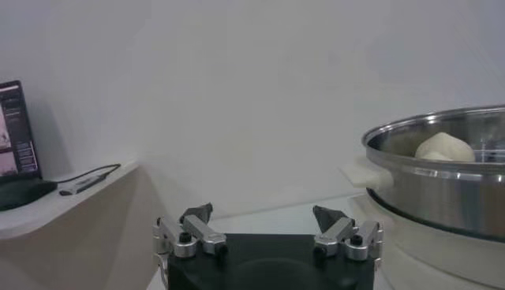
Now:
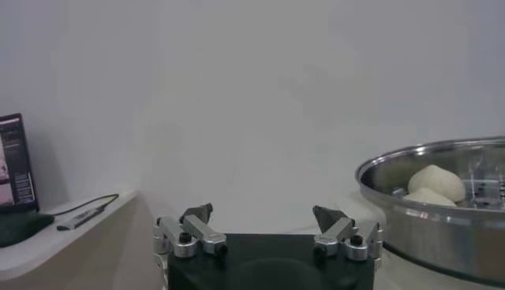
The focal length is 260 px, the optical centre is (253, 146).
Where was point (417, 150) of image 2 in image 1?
[427, 119]
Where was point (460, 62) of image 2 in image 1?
[477, 31]
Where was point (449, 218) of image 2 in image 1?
[459, 175]
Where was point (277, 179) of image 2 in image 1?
[280, 151]
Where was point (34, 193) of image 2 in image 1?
[36, 162]
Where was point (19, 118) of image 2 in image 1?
[18, 85]
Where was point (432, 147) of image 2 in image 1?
[442, 116]
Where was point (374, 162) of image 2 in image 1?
[382, 130]
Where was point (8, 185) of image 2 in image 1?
[10, 154]
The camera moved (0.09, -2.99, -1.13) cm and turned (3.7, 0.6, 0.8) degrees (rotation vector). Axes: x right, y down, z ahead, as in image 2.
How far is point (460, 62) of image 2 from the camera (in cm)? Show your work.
Match in image 1: (477, 31)
Lens distortion: small
Without the rotation = (477, 31) rotated by (-3.7, -0.6, -0.8) degrees = (465, 48)
Shift in y = 48 - 62 = -14 px
Pixels from centre = 48 - 146 = -98 px
Depth = (focal length * move down - pixels from centre * move ahead) / shift = (260 * (-2.99) - (-98) * (-1.13)) / (-14) = (-777.4 - 110.74) / (-14) = -888.14 / (-14) = 63.4 cm
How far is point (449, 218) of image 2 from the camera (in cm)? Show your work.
Match in image 1: (459, 175)
Lens distortion: small
Without the rotation = (459, 175) rotated by (-3.7, -0.6, -0.8) degrees = (457, 189)
Shift in y = 189 - 218 = -29 px
Pixels from centre = 189 - 146 = 43 px
Depth = (focal length * move down - pixels from centre * move ahead) / shift = (260 * (-2.99) - 43 * (-1.13)) / (-29) = (-777.4 - (-48.59)) / (-29) = -728.81 / (-29) = 25.1 cm
